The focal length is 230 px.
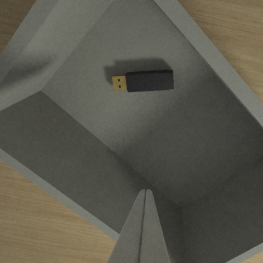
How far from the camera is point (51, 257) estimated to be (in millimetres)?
318

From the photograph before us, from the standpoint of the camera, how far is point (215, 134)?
0.206 m

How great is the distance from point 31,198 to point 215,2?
27.2cm

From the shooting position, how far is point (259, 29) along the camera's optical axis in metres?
0.167

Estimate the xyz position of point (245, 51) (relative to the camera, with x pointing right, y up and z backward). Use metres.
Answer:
(0.092, 0.065, -0.175)

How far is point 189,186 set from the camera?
0.771 ft

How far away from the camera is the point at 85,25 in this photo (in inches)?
6.58

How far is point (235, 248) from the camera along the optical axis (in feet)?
0.537

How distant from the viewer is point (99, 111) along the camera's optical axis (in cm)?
21.4

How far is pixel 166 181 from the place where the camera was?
0.237 m

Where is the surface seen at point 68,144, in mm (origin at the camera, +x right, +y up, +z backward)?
(-50, -10, -191)

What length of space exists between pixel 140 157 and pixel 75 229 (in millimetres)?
137

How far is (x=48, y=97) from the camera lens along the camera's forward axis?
215 millimetres

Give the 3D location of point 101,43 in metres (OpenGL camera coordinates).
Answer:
(-0.023, 0.071, -0.188)
